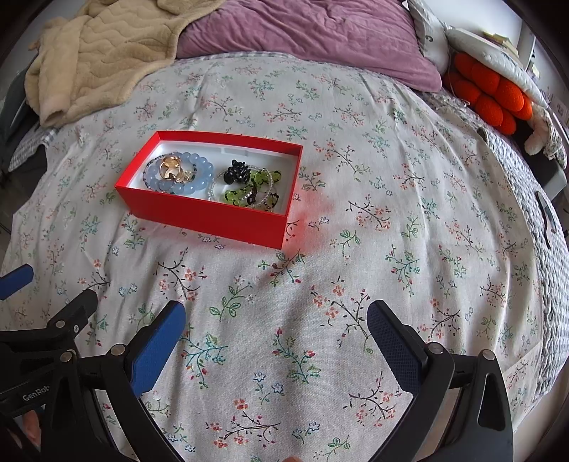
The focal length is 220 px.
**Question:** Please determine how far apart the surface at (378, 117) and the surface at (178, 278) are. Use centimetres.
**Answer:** 39.1 cm.

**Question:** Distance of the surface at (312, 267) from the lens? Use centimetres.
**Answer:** 19.9 cm.

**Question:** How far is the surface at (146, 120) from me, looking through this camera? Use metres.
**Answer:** 0.323 m.

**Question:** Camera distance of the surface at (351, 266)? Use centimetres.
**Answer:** 20.1 cm.

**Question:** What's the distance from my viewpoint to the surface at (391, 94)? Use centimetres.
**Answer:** 35.7 cm.

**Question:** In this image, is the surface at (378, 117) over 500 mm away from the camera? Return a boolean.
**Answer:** False

